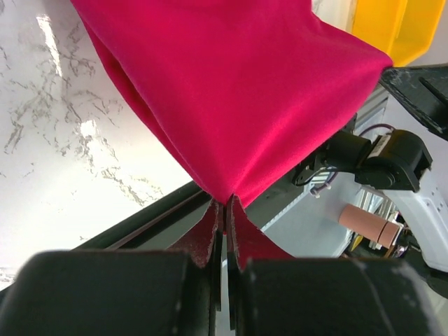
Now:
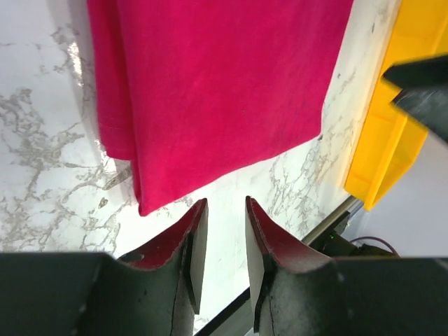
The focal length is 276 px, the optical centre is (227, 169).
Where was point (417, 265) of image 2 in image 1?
on the gripper
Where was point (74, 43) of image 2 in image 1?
out of view
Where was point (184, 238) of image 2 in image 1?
on the gripper
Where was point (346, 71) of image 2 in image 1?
out of view
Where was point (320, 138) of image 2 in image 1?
out of view
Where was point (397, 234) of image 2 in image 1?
hidden
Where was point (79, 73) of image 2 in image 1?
out of view
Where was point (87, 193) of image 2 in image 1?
out of view
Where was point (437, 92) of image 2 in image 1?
out of view
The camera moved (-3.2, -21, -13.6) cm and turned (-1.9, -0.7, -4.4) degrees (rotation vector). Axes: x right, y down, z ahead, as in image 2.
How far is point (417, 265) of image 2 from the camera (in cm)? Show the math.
Same point in image 1: it moves with the camera, so can't triangulate
Estimated depth ≈ 3.3 cm
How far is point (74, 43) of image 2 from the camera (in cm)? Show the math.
Same point in image 1: out of view, so can't triangulate
Estimated depth ≈ 13.6 cm
